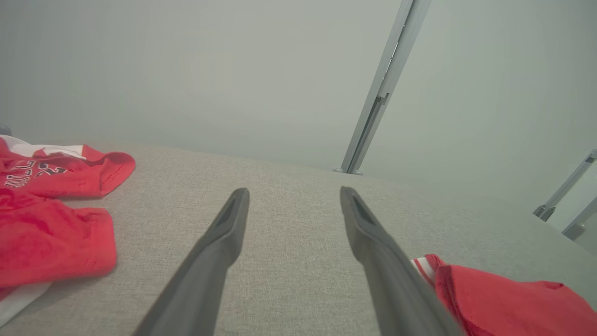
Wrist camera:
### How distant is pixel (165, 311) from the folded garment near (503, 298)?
about 255 millimetres

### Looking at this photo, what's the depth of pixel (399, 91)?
about 666 millimetres

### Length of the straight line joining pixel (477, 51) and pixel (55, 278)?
about 930 millimetres

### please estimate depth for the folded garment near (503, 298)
about 187 millimetres

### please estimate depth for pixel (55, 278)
about 145 millimetres

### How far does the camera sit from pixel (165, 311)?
about 55 millimetres

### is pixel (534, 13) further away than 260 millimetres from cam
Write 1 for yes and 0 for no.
1

